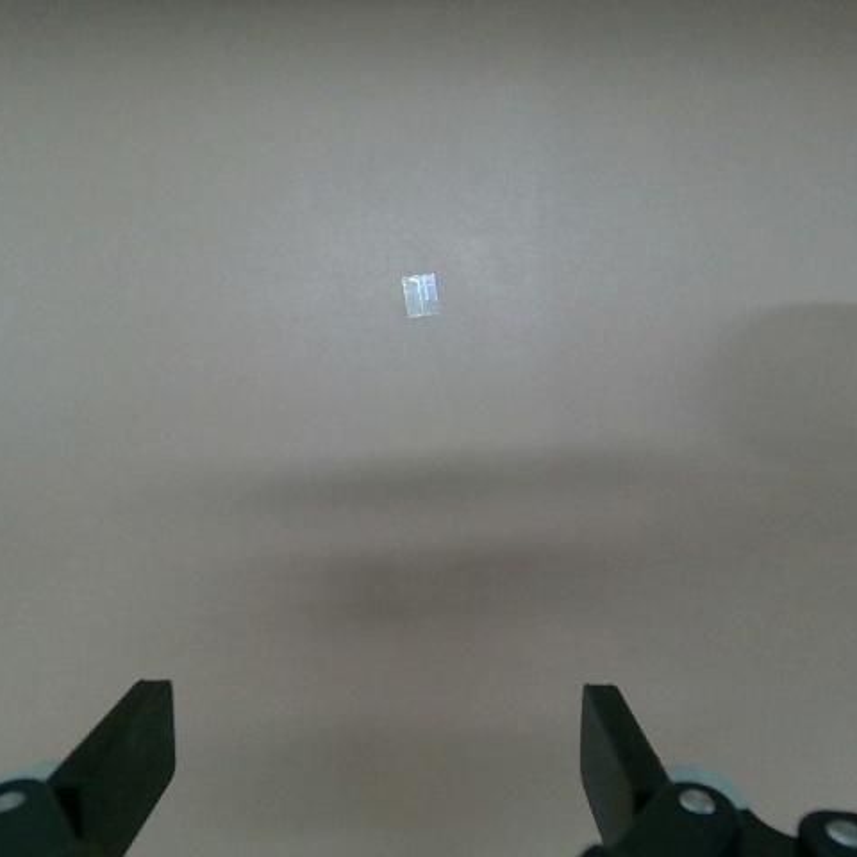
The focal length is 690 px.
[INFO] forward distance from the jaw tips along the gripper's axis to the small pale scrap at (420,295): 36.3 cm
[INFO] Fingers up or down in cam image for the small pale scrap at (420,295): up
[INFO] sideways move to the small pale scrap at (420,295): right 0.7 cm
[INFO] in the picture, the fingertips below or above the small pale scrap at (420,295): below
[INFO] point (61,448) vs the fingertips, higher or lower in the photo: higher
